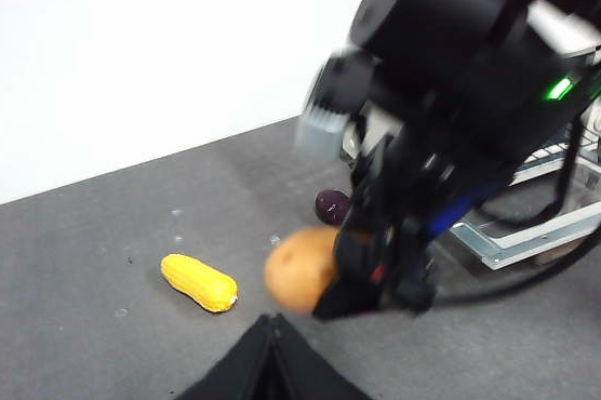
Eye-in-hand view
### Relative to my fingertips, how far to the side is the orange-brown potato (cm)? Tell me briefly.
About 1.9 cm right.

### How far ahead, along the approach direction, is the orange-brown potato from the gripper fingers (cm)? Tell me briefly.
About 20.1 cm.

